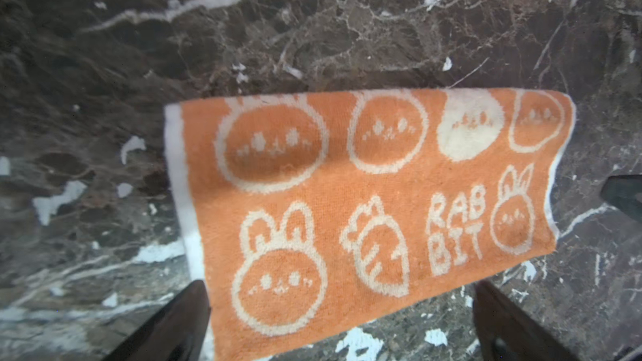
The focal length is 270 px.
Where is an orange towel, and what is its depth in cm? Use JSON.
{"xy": [352, 202], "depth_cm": 15.4}
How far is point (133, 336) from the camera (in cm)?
7.0
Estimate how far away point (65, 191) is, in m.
0.117
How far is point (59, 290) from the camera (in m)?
0.122
